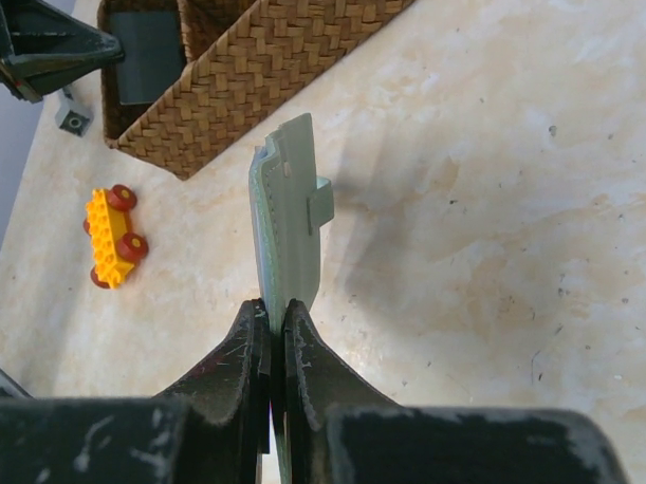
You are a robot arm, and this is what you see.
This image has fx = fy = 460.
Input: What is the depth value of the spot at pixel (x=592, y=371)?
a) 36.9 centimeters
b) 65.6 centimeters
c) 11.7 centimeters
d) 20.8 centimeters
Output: d)
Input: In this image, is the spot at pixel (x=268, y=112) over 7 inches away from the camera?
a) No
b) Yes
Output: b)
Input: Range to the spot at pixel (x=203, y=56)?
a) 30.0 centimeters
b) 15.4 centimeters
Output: a)
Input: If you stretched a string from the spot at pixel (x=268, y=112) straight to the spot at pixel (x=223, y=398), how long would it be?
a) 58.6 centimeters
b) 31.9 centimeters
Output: b)
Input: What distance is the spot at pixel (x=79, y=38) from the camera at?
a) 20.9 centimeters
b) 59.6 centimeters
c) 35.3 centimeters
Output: c)
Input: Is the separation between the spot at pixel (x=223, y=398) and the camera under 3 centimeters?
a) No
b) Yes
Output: a)
